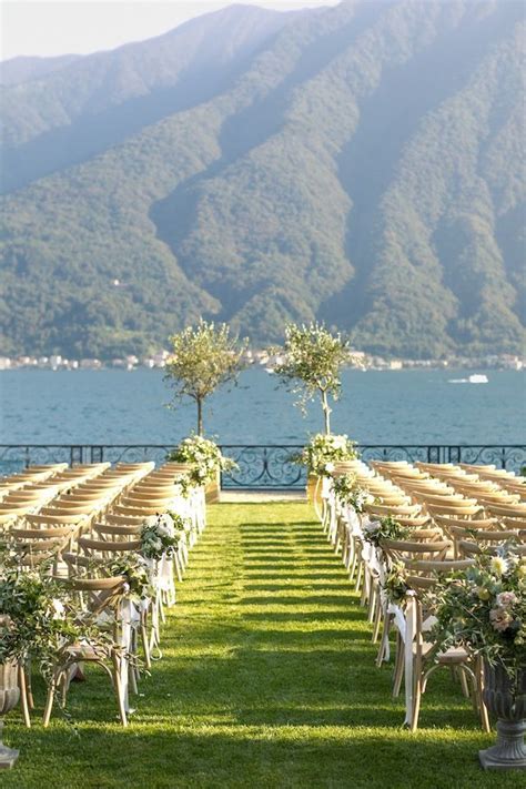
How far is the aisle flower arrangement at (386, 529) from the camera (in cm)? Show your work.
Edge pixels: (364, 538), (407, 528)
Actual span ≈ 32.5 cm
Span in pixels = √((407 − 364)² + (538 − 528)²) = 44 px
Focal length ≈ 1200 px
Distance from the camera = focal length × actual span / span in pixels = 1200 × 32.5 / 44 = 886.4 cm
